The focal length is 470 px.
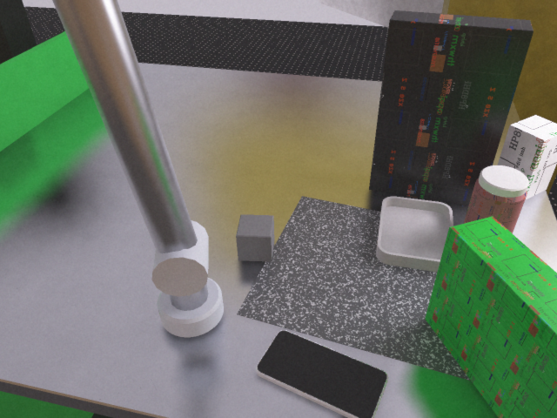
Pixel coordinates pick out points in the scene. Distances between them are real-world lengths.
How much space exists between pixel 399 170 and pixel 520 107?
113.1 cm

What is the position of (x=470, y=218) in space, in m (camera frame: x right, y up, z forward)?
(0.293, -0.014, 0.708)

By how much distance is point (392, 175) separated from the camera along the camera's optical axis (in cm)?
83.3

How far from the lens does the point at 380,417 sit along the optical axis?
0.52 m

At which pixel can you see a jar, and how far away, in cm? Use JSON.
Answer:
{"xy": [498, 196], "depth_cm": 65.7}

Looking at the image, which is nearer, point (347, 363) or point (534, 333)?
point (534, 333)

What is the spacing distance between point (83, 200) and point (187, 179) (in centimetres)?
19.1

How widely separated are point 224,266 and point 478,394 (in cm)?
38.3

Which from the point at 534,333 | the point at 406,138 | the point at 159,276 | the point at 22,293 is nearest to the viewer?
the point at 534,333

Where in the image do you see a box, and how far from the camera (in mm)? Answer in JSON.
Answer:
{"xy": [533, 151], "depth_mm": 775}

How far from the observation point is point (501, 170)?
68.3cm

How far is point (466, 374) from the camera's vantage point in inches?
21.85

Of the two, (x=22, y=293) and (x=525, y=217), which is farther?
(x=525, y=217)

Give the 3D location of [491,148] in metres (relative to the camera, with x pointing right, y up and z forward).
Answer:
(0.342, 0.097, 0.744)

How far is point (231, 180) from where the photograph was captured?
89.9cm

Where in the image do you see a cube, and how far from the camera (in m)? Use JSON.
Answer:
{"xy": [255, 238], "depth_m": 0.688}

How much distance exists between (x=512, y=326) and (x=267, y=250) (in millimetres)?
351

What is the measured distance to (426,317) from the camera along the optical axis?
620 millimetres

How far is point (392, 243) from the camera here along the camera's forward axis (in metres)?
0.74

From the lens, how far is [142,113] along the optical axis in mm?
440
